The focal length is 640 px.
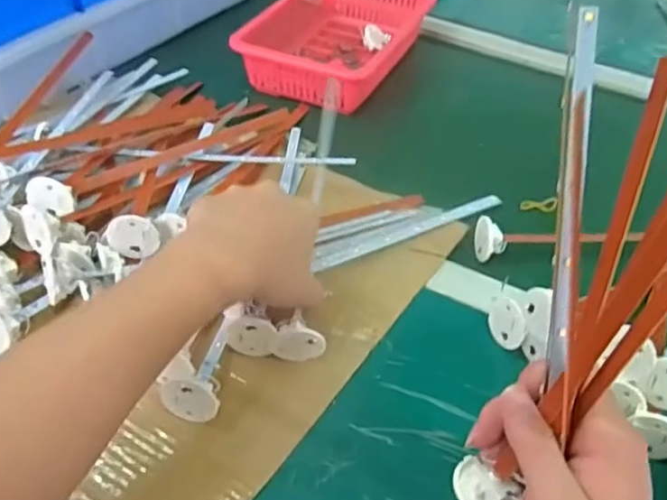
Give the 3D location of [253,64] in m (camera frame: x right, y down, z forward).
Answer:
(-0.090, -0.208, 0.745)

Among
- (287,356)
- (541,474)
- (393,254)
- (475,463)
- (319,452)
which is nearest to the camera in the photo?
(541,474)

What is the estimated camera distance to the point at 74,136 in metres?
0.638

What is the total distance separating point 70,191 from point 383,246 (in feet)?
0.843

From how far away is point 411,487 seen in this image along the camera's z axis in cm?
39.5

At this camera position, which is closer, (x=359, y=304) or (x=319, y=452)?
(x=319, y=452)

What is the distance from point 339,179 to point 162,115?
0.779 feet

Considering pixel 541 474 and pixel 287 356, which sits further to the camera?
pixel 287 356

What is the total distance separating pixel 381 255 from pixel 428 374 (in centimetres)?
12.5

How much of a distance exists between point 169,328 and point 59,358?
5.8 cm

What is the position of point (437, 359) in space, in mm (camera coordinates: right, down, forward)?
(78, 83, 468)

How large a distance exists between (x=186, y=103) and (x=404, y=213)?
30.9 centimetres

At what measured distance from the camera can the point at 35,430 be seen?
0.295m

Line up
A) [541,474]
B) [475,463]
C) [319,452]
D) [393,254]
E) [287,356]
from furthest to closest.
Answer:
[393,254]
[287,356]
[319,452]
[475,463]
[541,474]

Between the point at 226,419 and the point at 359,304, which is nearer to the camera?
the point at 226,419

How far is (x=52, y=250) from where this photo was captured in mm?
487

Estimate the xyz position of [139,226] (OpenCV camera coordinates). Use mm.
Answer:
(-148, -16, 495)

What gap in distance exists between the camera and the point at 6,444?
0.285 m

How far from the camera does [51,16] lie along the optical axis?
682mm

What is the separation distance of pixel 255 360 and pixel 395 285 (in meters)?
0.134

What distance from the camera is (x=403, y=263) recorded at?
54.0 cm

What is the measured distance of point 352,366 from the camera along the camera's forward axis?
0.460m

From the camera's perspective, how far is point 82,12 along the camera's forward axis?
70.4 cm
